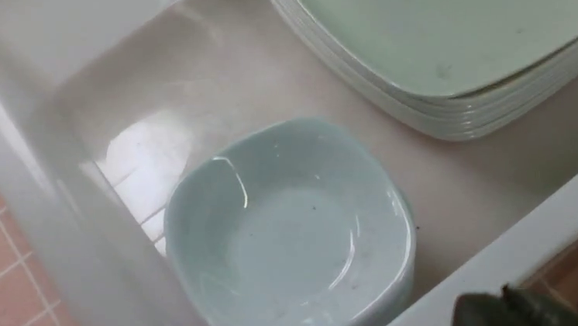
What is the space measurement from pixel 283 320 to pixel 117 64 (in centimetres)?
29.6

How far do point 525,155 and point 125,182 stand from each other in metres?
0.283

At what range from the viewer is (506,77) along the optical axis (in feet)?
1.397

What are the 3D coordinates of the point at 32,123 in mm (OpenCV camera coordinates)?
(-152, -23, 409)

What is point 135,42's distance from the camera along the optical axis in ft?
1.882

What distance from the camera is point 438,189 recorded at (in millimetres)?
479

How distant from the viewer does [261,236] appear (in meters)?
0.390

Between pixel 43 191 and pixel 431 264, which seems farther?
pixel 431 264

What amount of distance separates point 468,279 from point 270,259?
0.113 m

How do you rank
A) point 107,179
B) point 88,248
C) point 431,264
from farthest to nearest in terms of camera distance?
point 107,179 > point 431,264 > point 88,248

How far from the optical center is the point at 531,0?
45.4 centimetres

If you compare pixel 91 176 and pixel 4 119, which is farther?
pixel 91 176

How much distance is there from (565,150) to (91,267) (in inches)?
12.33

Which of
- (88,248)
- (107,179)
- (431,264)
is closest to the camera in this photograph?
(88,248)

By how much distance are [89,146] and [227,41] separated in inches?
5.39

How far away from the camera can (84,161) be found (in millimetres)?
526

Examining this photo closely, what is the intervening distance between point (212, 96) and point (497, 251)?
0.286 meters

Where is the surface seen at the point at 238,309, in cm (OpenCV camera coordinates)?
(-2.6, 7.6, 36.4)

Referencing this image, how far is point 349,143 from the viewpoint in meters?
0.375

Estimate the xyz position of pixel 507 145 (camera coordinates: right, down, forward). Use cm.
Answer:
(14.6, -1.2, 48.4)

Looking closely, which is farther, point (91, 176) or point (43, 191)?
point (91, 176)

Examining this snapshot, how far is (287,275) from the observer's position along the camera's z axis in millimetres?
378

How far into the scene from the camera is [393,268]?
1.161 ft
